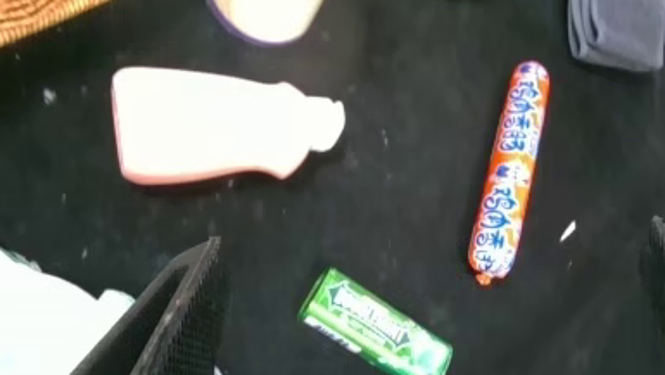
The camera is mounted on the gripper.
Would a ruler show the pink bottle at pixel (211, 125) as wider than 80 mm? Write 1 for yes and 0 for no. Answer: 0
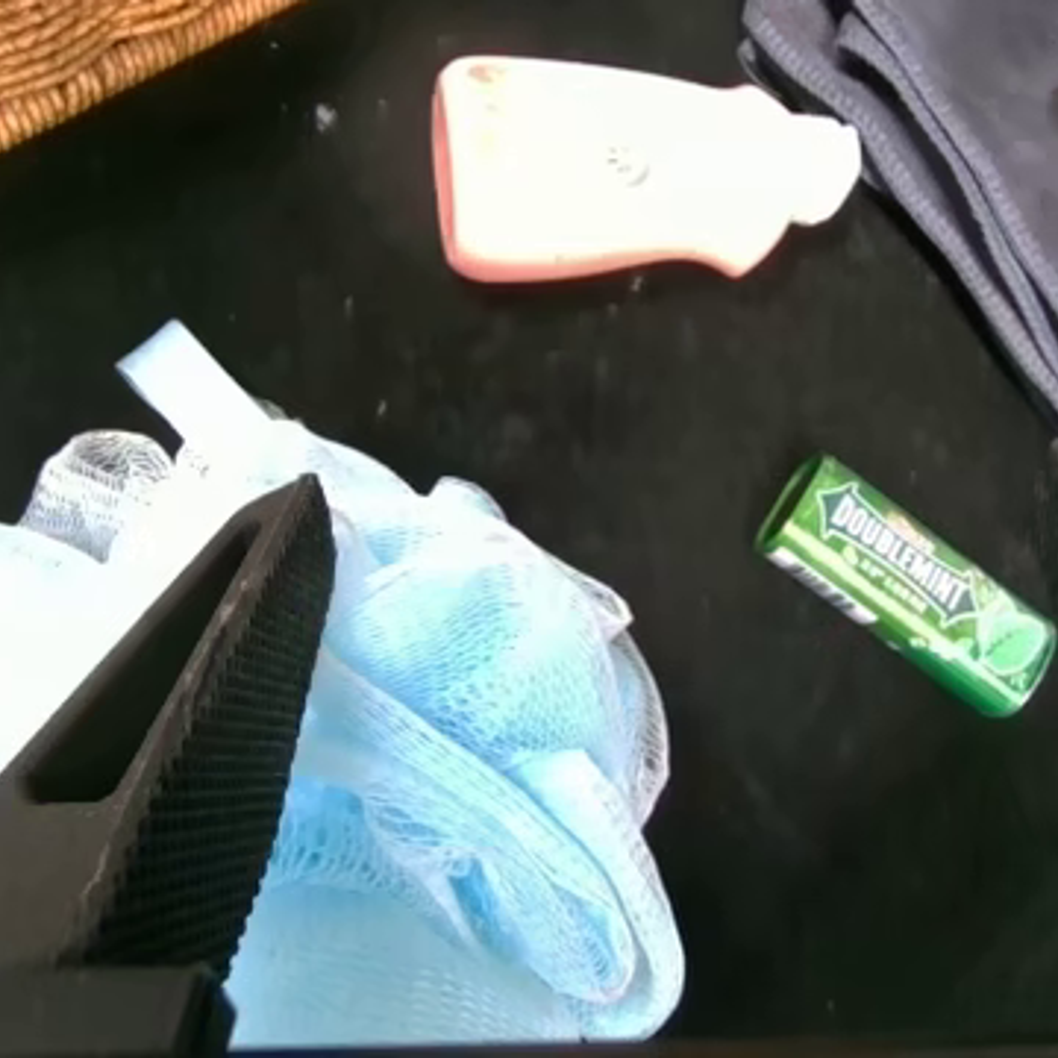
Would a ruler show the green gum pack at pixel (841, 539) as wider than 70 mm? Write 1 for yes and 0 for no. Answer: 0
